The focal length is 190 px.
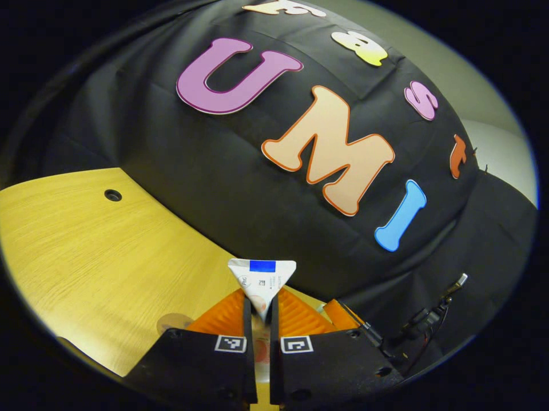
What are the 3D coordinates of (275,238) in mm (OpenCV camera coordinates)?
(3, 111, 528)

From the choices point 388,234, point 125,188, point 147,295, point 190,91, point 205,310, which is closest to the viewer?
point 147,295

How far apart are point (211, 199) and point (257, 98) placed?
1.128ft

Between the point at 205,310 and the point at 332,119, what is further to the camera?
the point at 332,119

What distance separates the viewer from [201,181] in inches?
18.85

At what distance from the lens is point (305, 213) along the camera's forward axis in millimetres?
508

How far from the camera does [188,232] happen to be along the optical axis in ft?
1.647

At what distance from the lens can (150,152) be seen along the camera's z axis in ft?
1.468

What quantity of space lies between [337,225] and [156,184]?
1.867ft

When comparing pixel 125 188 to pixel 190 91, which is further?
pixel 125 188

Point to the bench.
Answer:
[88,250]

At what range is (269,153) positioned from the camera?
457 mm

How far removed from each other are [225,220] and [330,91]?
1.754 feet

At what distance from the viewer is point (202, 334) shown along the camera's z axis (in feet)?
0.187

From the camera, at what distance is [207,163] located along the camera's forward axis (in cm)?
46.4

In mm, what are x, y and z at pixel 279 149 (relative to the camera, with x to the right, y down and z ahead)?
(14, -165, 455)

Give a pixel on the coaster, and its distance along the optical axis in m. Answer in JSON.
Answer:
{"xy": [173, 322], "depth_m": 0.214}

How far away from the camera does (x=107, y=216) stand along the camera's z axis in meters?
0.297

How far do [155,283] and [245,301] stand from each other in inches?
11.16
